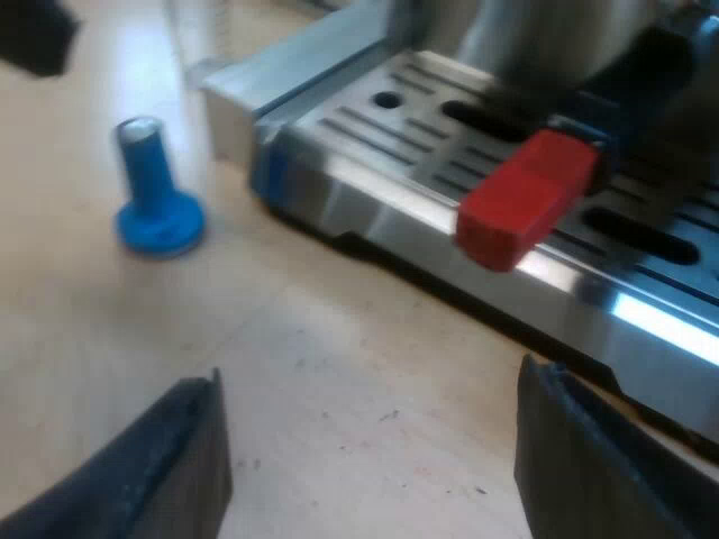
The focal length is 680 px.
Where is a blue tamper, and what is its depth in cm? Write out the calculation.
Location: (155, 191)
Opposite edges: (161, 122), (161, 257)
Apparent size = 257 - 122 = 135 px
Real size: about 7.5 cm
Depth = focal length * real size / apparent size = 680 * 7.5 / 135 = 37.8 cm
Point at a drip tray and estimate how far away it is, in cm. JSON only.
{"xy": [427, 146], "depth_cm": 37.7}
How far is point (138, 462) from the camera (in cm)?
8.6
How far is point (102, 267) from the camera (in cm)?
39.1
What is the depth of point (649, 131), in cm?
37.9
